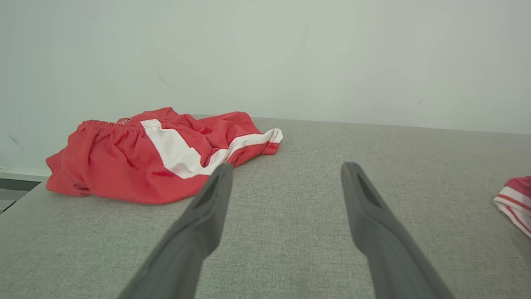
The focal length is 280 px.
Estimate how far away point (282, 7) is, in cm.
53.7
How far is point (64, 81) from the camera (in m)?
0.630
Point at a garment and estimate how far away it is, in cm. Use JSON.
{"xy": [144, 158], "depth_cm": 31.0}
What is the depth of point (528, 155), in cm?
37.6
